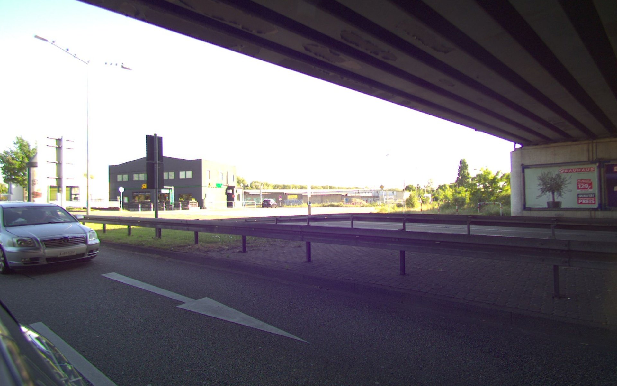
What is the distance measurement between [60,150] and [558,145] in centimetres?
3184

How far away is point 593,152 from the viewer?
62.1ft

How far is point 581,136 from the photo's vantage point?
19288mm

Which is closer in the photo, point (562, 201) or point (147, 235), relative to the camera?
point (147, 235)

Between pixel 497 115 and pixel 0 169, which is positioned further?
pixel 0 169

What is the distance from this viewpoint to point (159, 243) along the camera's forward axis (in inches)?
378

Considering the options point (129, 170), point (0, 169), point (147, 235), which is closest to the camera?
point (147, 235)

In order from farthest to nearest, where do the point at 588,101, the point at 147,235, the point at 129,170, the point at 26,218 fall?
the point at 129,170 → the point at 588,101 → the point at 147,235 → the point at 26,218

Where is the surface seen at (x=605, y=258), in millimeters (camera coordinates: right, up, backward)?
(3238, -695, -3444)

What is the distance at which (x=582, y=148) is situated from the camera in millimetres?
19217

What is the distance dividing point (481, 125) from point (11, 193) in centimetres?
7989

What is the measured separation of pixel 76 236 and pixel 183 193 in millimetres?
42910

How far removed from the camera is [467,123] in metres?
15.5

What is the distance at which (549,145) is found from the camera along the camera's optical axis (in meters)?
20.4

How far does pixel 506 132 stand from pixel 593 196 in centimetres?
605

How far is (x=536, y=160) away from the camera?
67.8 feet

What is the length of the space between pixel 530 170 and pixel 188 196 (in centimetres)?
4957

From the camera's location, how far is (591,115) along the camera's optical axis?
14782 millimetres

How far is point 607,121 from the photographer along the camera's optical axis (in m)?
19.0

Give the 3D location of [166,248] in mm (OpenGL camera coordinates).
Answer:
(-3679, -1465, -8598)

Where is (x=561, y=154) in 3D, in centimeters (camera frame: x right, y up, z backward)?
(1598, 223, -1983)

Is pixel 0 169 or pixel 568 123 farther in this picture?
pixel 0 169

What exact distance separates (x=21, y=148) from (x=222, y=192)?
27.1 meters
